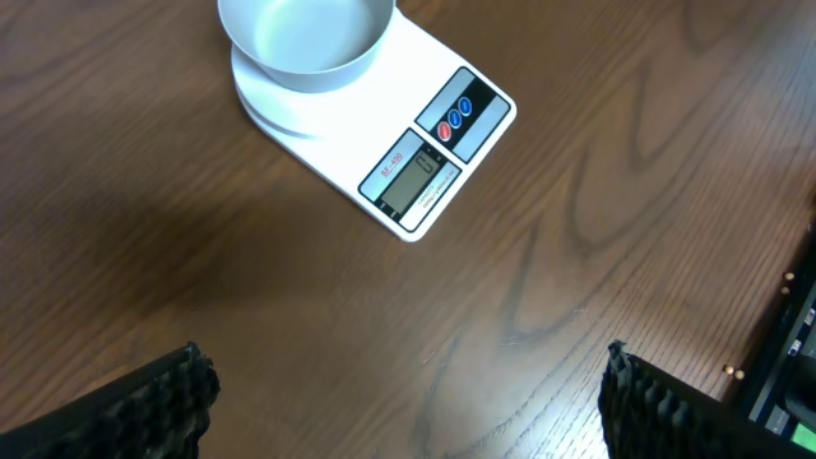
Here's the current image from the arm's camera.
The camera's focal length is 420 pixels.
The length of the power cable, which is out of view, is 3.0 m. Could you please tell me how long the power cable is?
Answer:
The power cable is 3.0 m long.
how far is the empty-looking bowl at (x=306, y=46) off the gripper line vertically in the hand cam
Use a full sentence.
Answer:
In the wrist view, the vertical jog that puts the tool tip in line with the empty-looking bowl at (x=306, y=46) is 5.9 cm up.
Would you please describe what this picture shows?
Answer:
A white digital kitchen scale with a light grey bowl on it sits on a brown wooden surface, with two dark gripper fingers at the bottom of the view and some dark equipment at the right edge.
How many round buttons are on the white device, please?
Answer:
Three buttons
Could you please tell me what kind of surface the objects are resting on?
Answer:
A brown wood-grain tabletop
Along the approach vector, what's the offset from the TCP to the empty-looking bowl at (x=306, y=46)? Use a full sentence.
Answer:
Along the gripper's pointing direction, the empty-looking bowl at (x=306, y=46) lies ahead of the fingertips by 28.2 cm.
